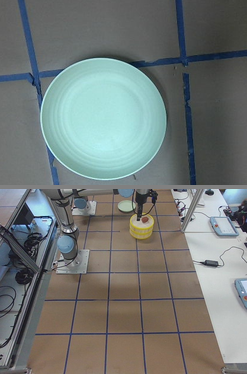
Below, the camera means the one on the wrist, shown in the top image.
Q1. Distance of the pale green plate @ (104,118) from the lens?
A1. Approximately 0.457 meters.

Q2. Would you say the pale green plate @ (104,118) is wider than 0.47 meters? Reply YES or NO.
A2. NO.

